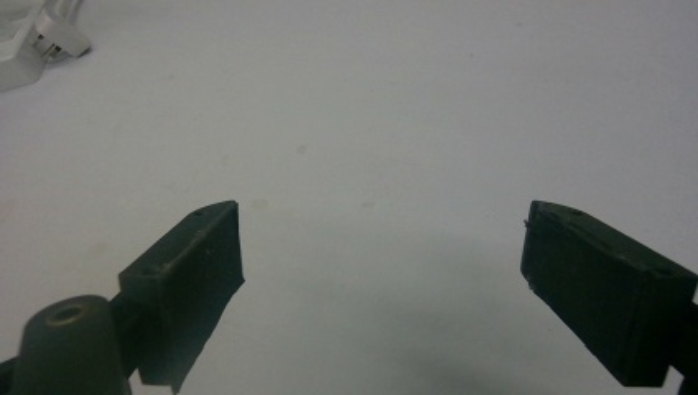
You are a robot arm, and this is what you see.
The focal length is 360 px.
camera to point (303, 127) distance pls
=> Maybe 22.5 cm.
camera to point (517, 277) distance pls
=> Maybe 14.5 cm.
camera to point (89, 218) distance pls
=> Maybe 20.3 cm.
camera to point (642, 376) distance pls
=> Maybe 6.7 cm.
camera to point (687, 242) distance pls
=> Maybe 14.4 cm.
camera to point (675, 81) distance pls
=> Maybe 20.1 cm.
